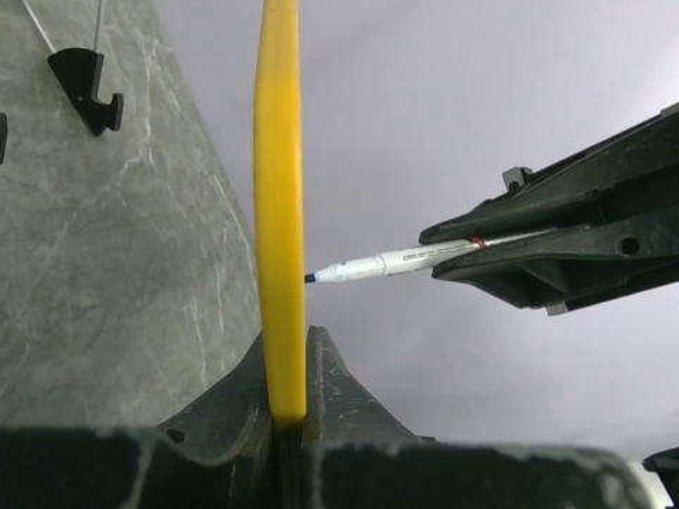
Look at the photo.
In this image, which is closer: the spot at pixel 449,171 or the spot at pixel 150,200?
spot at pixel 150,200
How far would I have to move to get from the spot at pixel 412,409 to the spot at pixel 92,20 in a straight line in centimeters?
60.7
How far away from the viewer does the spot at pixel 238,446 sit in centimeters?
7.0
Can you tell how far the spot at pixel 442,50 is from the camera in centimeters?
69.5
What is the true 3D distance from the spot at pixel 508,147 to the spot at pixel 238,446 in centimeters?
68.5
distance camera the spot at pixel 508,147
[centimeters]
69.8
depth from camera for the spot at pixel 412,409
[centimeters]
76.5
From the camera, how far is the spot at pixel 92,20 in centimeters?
54.6
